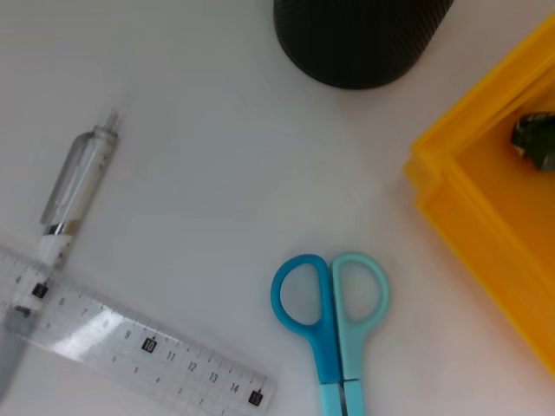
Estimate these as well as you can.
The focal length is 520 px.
Compute the depth of the surface at [408, 261] in camera coordinates.
around 238 millimeters

How far away from the viewer does the surface at [525, 212] sit?
around 243 millimeters

Which is nearer to the camera, would you say: the surface at [462, 211] or the surface at [138, 164]?
the surface at [462, 211]

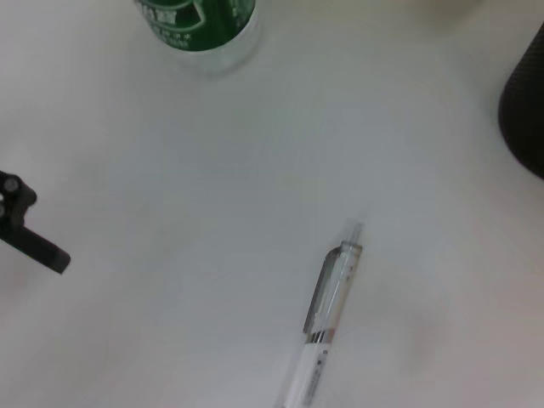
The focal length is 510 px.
Compute the depth of the surface at [286, 218] in camera coordinates.
around 268 millimeters

How far away from the viewer does the surface at [73, 290] sit?
around 274 millimeters

Which is nearer to the camera, would you say: the surface at [422, 345] or the surface at [224, 155]?
the surface at [422, 345]

